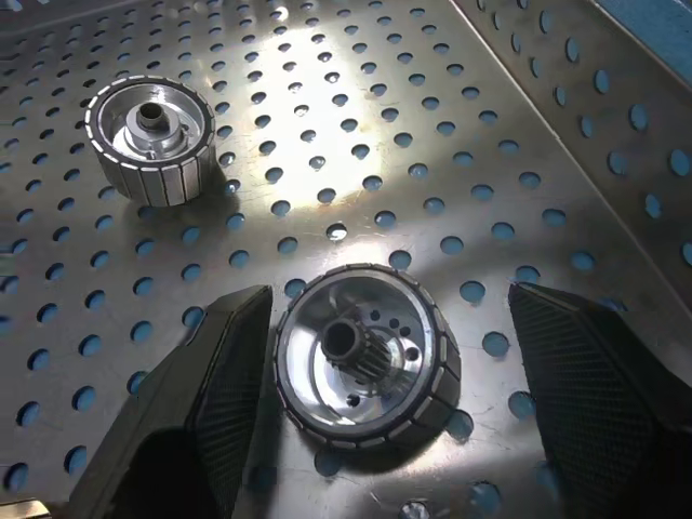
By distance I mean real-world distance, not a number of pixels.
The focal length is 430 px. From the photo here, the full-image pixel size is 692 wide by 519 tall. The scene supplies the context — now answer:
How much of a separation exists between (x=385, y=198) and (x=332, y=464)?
7.5 cm

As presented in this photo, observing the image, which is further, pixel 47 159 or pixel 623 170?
pixel 47 159

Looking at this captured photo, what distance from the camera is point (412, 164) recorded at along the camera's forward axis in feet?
0.441

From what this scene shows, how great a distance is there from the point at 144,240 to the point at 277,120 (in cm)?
6.4

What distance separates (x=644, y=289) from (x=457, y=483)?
0.222ft

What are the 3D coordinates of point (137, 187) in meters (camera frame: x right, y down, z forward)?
(-0.063, -0.023, 0.128)

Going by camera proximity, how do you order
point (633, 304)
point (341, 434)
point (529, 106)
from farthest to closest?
point (529, 106) → point (633, 304) → point (341, 434)

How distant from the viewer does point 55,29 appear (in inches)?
8.67

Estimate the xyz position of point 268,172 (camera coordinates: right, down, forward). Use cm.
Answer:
(-2.6, -3.1, 14.3)

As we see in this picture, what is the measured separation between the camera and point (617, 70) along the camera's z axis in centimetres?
11.3

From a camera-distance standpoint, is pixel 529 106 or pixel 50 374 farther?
pixel 529 106

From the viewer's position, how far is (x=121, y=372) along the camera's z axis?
4.39 inches

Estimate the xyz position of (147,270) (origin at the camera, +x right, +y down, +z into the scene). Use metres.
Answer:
(-0.060, 0.002, 0.128)

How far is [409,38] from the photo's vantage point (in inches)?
6.71

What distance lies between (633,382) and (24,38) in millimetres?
300

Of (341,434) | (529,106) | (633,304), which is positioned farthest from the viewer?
(529,106)

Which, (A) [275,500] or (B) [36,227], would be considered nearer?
(A) [275,500]

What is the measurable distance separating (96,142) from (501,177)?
0.393 ft

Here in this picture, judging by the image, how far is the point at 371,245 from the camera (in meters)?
0.122

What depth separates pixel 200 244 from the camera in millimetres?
131

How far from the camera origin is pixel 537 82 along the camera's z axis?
0.465ft

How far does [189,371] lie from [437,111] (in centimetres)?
11.9

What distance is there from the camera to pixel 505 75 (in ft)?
0.501
